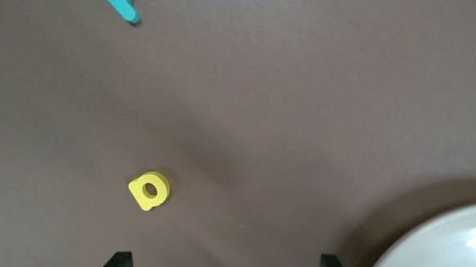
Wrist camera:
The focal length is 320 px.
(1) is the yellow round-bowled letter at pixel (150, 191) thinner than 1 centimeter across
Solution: no
